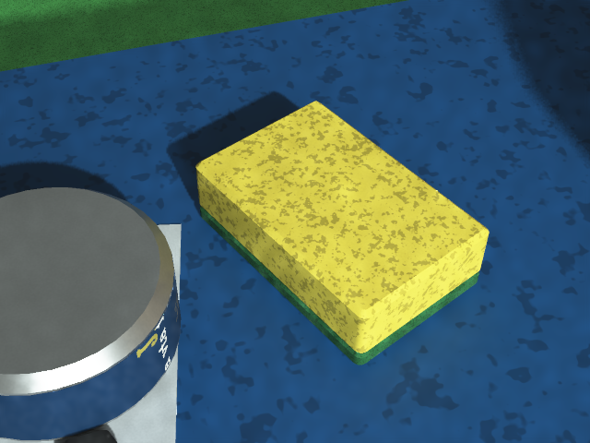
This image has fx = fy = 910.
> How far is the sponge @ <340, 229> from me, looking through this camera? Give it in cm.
31.1
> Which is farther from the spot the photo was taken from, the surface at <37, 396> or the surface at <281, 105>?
surface at <281, 105>
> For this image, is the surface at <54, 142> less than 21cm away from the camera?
nope
